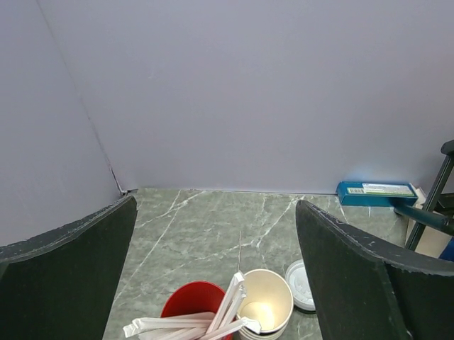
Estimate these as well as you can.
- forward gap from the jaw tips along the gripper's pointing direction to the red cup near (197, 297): 47 mm
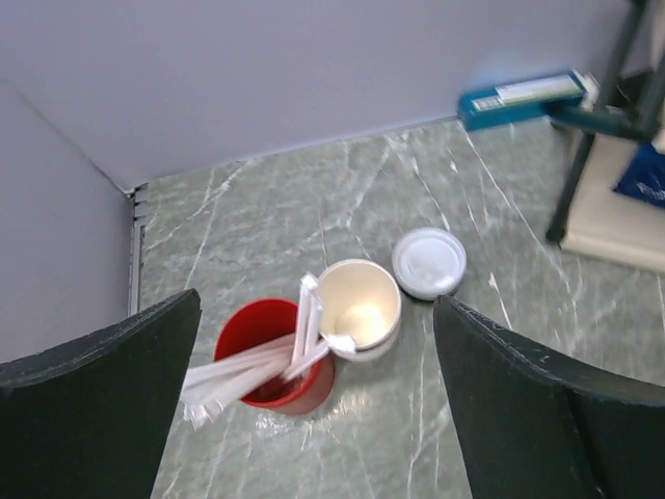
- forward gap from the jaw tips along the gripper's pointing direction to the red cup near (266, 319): 145 mm
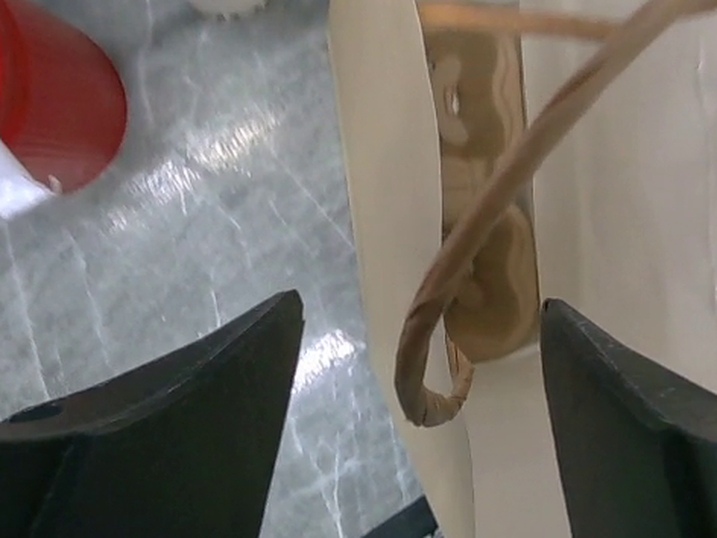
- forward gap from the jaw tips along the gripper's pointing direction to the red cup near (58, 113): 120 mm
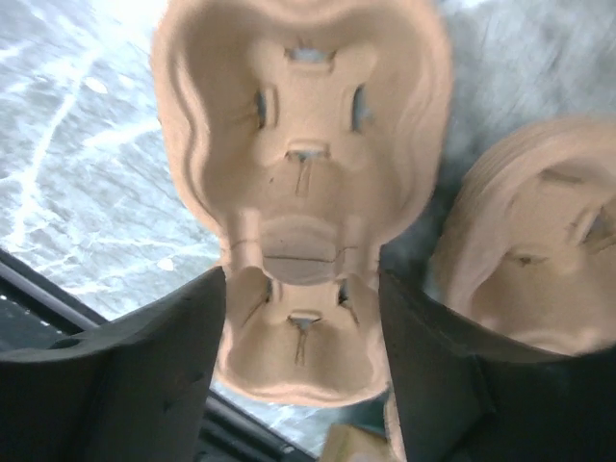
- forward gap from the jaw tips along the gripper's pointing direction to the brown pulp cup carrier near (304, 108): 75 mm
